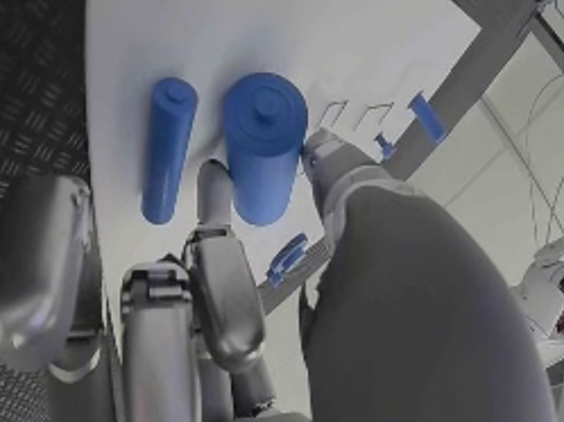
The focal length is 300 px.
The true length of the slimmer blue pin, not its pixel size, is 0.05 m.
